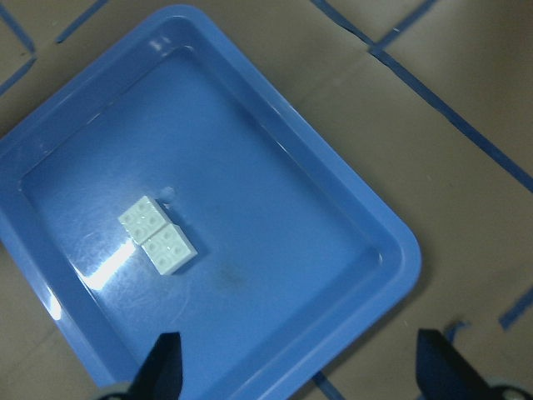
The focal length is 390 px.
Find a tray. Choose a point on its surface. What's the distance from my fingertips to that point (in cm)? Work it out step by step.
Where the fingertips would meet: at (297, 342), depth ≈ 16.0 cm
Tray: at (171, 118), depth ≈ 37.0 cm
Forward = object depth - fingertip depth = 37.0 - 16.0 = 21.0 cm
Right of the fingertips ≈ -10.7 cm
Down from the fingertips ≈ -13.6 cm
Total distance = √(forward² + right² + down²) = √(21.0² + (-10.7)² + (-13.6)²) = 27.2 cm
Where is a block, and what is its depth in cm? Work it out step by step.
Pixel: (169, 249)
Edge pixels: (156, 232), (181, 266)
Size in the image = √((181 - 156)² + (266 - 232)²) = 42 px
True size ≈ 3.6 cm
Distance from the camera = focal length · true size / size in the image = 390 · 3.6 / 42 = 33.4 cm
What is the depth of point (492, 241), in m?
0.32
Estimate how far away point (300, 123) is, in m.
0.32
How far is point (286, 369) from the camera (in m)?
0.29
